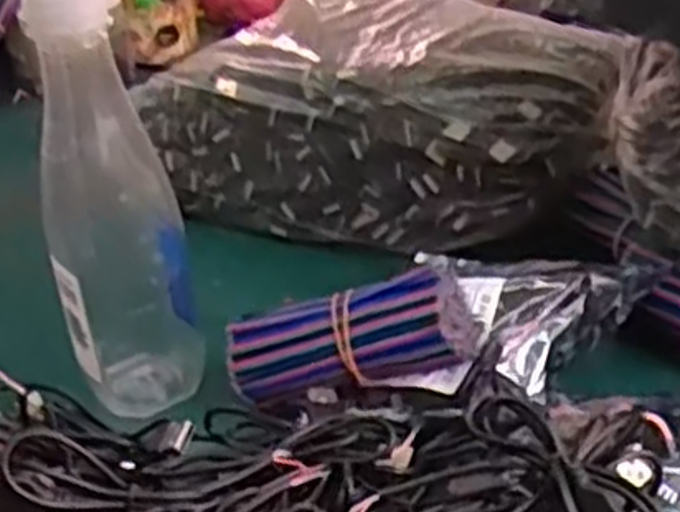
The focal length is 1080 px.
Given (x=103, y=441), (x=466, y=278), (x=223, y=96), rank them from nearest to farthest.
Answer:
(x=103, y=441), (x=466, y=278), (x=223, y=96)

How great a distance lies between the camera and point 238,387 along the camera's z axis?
471 mm

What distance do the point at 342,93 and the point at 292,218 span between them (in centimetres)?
7.4

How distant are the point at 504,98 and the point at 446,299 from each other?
0.537 ft

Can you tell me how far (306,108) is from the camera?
1.959ft

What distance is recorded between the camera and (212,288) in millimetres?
577

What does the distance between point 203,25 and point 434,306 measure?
0.550 metres

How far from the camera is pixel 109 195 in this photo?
0.456m

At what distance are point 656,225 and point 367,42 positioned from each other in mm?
203

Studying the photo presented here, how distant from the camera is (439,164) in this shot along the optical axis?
1.857 ft

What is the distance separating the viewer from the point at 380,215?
59.0cm

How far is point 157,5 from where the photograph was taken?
2.995 ft

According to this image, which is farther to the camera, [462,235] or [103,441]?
[462,235]

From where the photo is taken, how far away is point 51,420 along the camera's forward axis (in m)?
0.462

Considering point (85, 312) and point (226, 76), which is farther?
point (226, 76)

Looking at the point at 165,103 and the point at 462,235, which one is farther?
the point at 165,103

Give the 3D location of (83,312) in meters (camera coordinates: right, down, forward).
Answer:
(-0.111, 0.025, 0.464)

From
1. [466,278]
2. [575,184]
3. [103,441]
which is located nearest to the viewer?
[103,441]

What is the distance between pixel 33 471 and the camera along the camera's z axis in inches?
14.16

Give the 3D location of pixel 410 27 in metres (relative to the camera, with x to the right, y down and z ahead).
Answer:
(0.041, -0.133, 0.640)

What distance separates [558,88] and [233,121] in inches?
7.21

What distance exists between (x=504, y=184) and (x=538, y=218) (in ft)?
0.090

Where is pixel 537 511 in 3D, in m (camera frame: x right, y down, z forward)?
(0.064, 0.083, 0.351)
